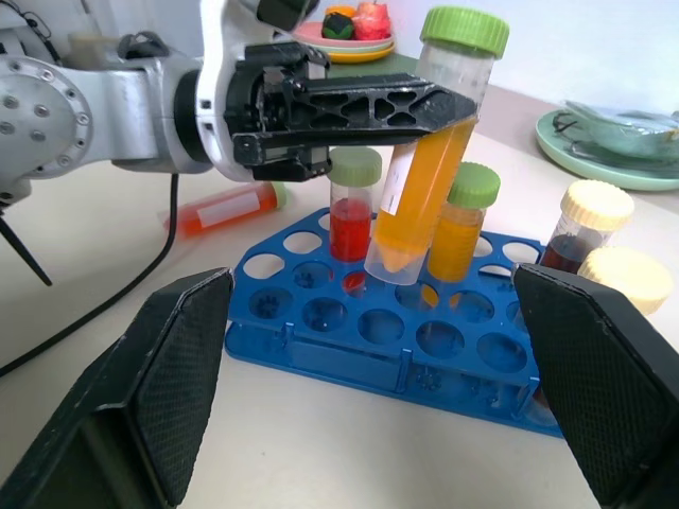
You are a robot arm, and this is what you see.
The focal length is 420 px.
Q: From where this photo was taken, how far away is the point at (211,385)? Report lengths in inches. Roughly is fine.
A: 3 inches
Q: From where this photo was taken, how far away is the point at (460,402)? Report lengths in inches. Roughly is fine.
A: 10 inches
Q: From where this photo was taken, how far away is the point at (196,71)? Report lengths in inches. Roughly is fine.
A: 8 inches
